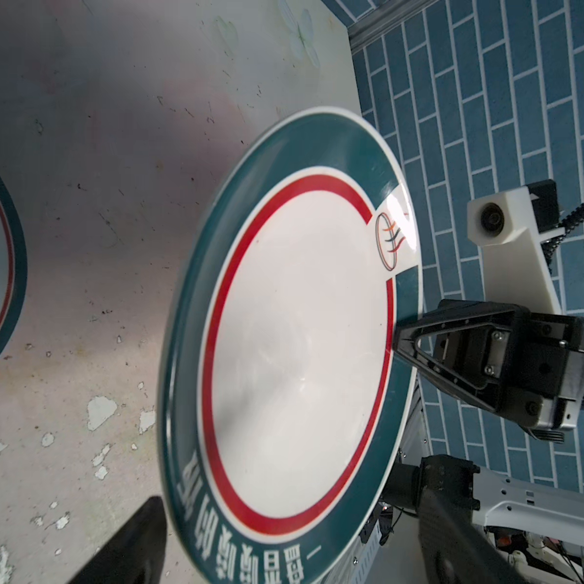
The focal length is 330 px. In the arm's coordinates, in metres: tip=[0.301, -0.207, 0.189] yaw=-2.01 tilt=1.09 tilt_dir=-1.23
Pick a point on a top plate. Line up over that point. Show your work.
Top plate: pixel (286, 388)
Where the gripper would land: (239, 497)
Gap right in the picture: about 0.025 m
Gap up in the picture: about 0.032 m
Picture right, in the arm's axes = (cos(yaw), sin(yaw)) = (cos(-2.01), sin(-2.01)) = (-0.425, -0.905)
Picture up, in the arm's axes = (-sin(yaw), cos(yaw)) = (0.905, -0.425)
Move = gap right * picture right + gap up * picture up = 0.025 * (-0.425, -0.905) + 0.032 * (0.905, -0.425) = (0.018, -0.036) m
New position = tip + move = (0.301, -0.207) + (0.018, -0.036) = (0.319, -0.243) m
Length of the move = sqrt(0.018^2 + (-0.036)^2) = 0.040 m
Lined up before the move (within 0.02 m)? 0.040 >= 0.02, so no
